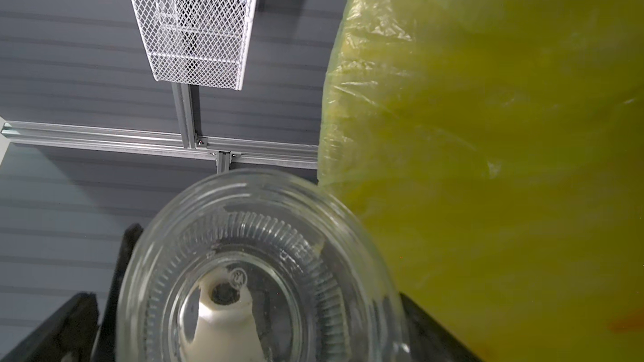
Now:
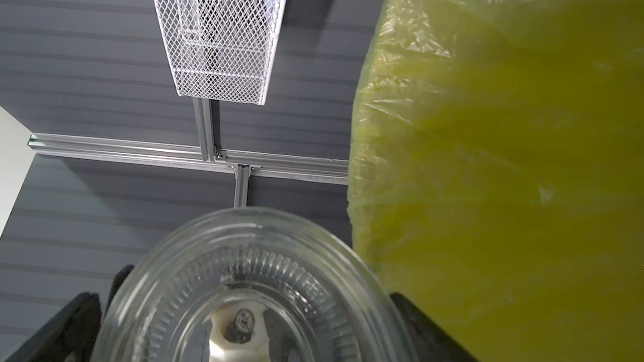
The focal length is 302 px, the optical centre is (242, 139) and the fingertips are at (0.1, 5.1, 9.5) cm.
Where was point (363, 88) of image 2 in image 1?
[333, 71]
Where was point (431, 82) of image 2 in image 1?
[394, 65]
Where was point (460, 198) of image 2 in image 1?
[419, 174]
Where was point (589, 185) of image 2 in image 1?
[531, 159]
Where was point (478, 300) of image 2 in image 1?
[432, 266]
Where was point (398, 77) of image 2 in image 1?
[364, 60]
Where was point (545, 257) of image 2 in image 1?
[492, 225]
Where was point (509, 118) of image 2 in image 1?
[464, 98]
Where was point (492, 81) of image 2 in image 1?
[449, 63]
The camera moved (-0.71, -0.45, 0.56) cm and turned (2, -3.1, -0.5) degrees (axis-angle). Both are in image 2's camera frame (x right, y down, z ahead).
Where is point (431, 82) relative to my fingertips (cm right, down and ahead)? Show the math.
Match in image 1: (394, 65)
Lens distortion: small
With the camera's turn undone = (394, 65) rotated by (-2, 3.1, 0.5) degrees = (414, 76)
Parallax in x = 414 - 431 = -17 px
Pixels from centre = 414 - 242 = 172 px
Depth = (focal length · move right - pixels from centre · move ahead) / parallax = (302 · (-0.71) - 172 · 0.56) / (-17) = (-214.42 - 96.32) / (-17) = -310.74 / (-17) = 18.3 cm
Right of the camera ≈ 11.5 cm
Down from the camera ≈ -3.2 cm
Offset = (right, down, depth) - fingertips = (11.5, -3.2, 18.3) - (0.1, 5.1, 9.5) = (11.4, -8.3, 8.8) cm
Between the fingers? no
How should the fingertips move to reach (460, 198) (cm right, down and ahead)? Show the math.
Match in image 1: (419, 174)
Lens distortion: small
With the camera's turn undone = (419, 174) rotated by (-2, 3.1, 0.5) degrees = (442, 188)
Parallax in x = 442 - 460 = -18 px
Pixels from centre = 442 - 242 = 200 px
Depth = (focal length · move right - pixels from centre · move ahead) / parallax = (302 · (-0.71) - 200 · 0.56) / (-18) = (-214.42 - 112) / (-18) = -326.42 / (-18) = 18.1 cm
Right of the camera = (x - centre x) · depth / focal length = (460 - 242) · 18.1 / 302 = 13.1 cm
Down from the camera = (y - centre y) · depth / focal length = (198 - 139) · 18.1 / 302 = 3.5 cm
Offset = (right, down, depth) - fingertips = (13.1, 3.5, 18.1) - (0.1, 5.1, 9.5) = (13.0, -1.6, 8.6) cm
Between the fingers? no
